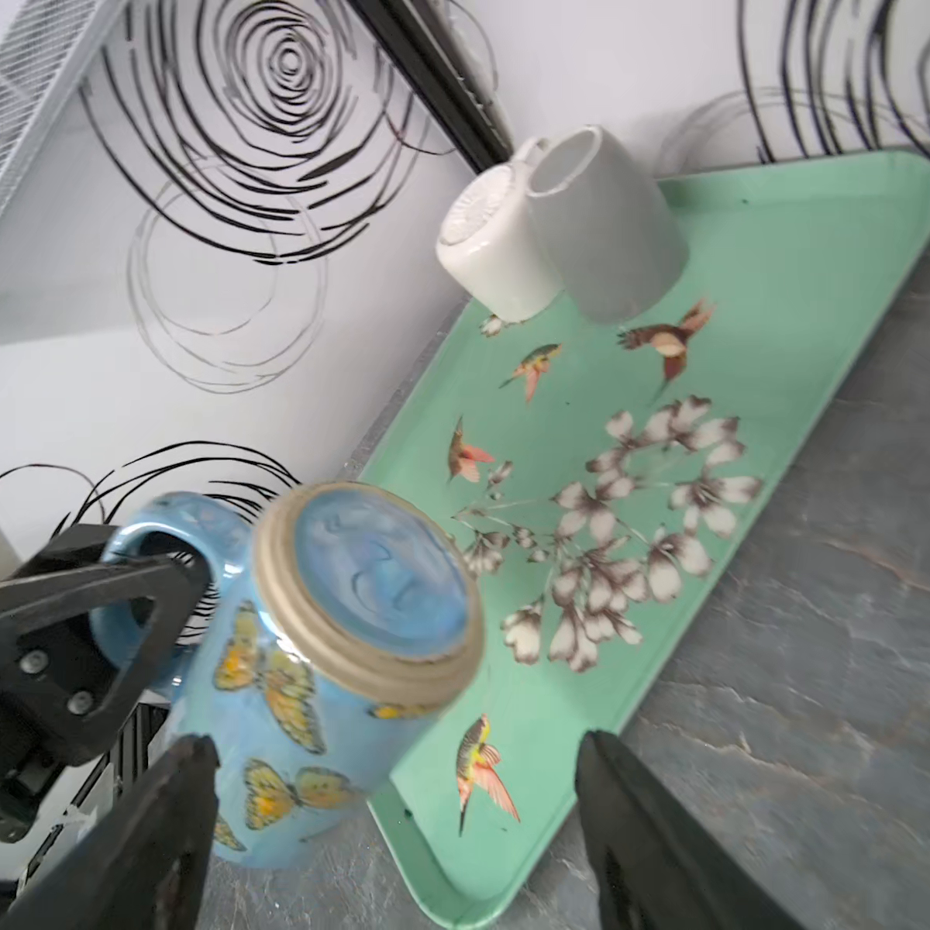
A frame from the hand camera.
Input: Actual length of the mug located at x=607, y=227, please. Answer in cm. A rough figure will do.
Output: My estimate is 12 centimetres.
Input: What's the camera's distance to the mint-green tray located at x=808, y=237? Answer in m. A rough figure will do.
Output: About 0.30 metres.
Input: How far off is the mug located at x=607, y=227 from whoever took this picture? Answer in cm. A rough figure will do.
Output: The depth is 33 centimetres.
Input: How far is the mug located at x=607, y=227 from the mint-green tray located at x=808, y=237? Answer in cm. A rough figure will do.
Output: ~11 centimetres
